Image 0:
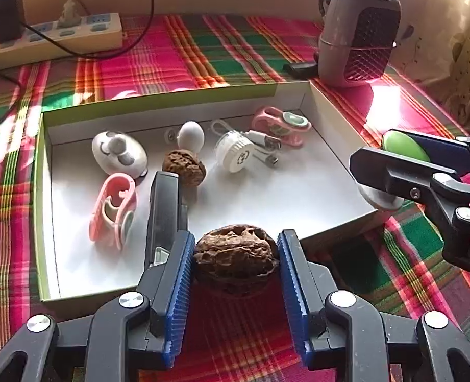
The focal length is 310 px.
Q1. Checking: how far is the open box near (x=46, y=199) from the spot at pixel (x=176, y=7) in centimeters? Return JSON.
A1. {"value_cm": 40.2}

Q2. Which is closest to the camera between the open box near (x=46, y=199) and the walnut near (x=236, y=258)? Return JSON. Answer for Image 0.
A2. {"value": "walnut"}

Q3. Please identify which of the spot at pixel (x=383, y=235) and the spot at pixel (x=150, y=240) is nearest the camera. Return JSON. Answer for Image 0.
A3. {"value": "spot at pixel (x=150, y=240)"}

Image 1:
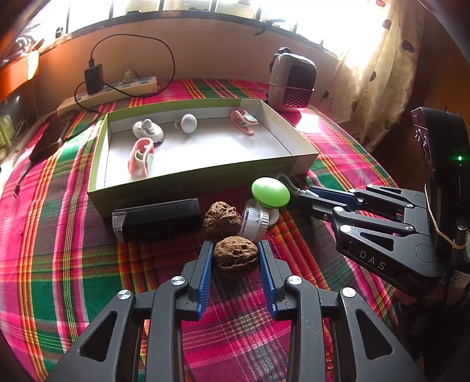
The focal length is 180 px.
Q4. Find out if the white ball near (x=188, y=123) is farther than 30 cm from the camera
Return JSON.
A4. {"value": false}

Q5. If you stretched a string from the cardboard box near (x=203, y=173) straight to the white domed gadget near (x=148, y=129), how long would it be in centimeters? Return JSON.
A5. {"value_cm": 10.9}

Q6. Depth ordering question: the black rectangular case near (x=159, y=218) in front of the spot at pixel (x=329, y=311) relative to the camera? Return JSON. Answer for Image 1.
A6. {"value": false}

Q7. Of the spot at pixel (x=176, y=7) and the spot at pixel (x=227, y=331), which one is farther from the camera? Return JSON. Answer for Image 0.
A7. {"value": "spot at pixel (x=176, y=7)"}

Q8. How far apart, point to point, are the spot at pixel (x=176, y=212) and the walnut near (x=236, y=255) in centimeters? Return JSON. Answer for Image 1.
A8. {"value_cm": 5.1}

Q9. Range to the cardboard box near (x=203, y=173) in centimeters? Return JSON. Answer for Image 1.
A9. {"value_cm": 14.5}

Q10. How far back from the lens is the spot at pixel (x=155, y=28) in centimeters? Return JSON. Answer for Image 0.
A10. {"value_cm": 39.9}

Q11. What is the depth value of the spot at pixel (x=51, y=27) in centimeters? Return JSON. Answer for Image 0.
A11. {"value_cm": 31.8}

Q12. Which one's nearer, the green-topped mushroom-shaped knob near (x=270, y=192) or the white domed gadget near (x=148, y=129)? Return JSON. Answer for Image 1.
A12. {"value": "green-topped mushroom-shaped knob"}

